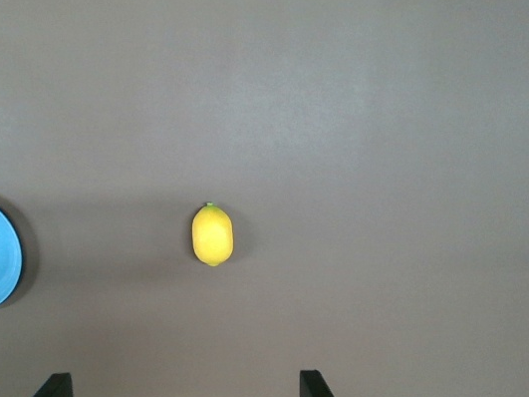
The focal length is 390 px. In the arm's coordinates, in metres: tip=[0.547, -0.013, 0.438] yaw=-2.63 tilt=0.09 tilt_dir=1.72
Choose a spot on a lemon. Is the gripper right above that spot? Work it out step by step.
Lemon: pixel (212, 235)
Spot straight below the gripper: (211, 223)
Gap right in the picture ~ 0.002 m
Gap up in the picture ~ -0.016 m
Picture right, in the arm's axes = (cos(yaw), sin(yaw)) = (cos(-2.63), sin(-2.63)) = (-0.872, -0.490)
Picture up, in the arm's axes = (-sin(yaw), cos(yaw)) = (0.490, -0.872)
Move = gap right * picture right + gap up * picture up = 0.002 * (-0.872, -0.490) + (-0.016) * (0.490, -0.872) = (-0.010, 0.013) m
Target = tip + move = (0.547, -0.013) + (-0.010, 0.013) = (0.537, 0.000) m
Length of the move = sqrt((-0.010)**2 + 0.013**2) = 0.016 m
Lined up (within 0.02 m)? 0.016 < 0.02, so yes
